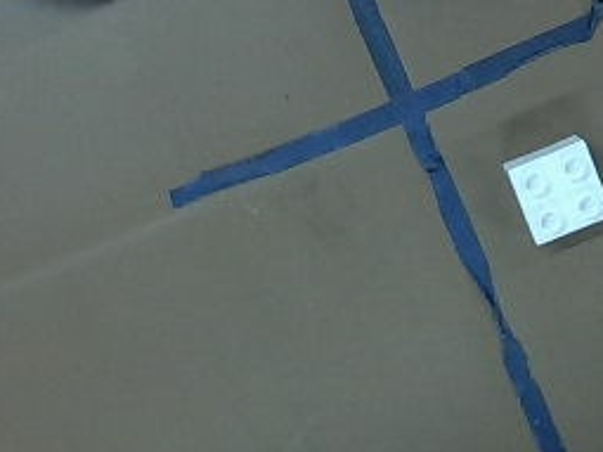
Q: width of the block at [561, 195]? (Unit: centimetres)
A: roughly 3.4 cm
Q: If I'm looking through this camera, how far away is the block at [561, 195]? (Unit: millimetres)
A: About 424 mm.
